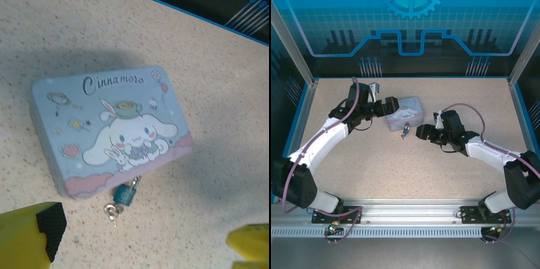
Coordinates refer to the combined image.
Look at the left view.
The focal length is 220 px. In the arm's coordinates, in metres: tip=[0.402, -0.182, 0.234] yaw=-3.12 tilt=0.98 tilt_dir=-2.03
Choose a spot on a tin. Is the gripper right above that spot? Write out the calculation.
Tin: pixel (108, 132)
Where the gripper would land: (67, 213)
Offset right in the image: about 0.015 m
Offset up in the image: about 0.086 m
Image right, in the arm's axes = (cos(yaw), sin(yaw)) = (cos(-3.12), sin(-3.12)) = (-1.000, -0.022)
Image up, in the arm's axes = (-sin(yaw), cos(yaw)) = (0.022, -1.000)
Move = offset right * image right + offset up * image up = 0.015 * (-1.000, -0.022) + 0.086 * (0.022, -1.000) = (-0.013, -0.086) m
Goal = tip + move = (0.402, -0.182) + (-0.013, -0.086) = (0.389, -0.268) m
Distance to move = sqrt((-0.013)^2 + (-0.086)^2) = 0.087 m
Lined up (within 0.02 m)? 0.087 >= 0.02, so no
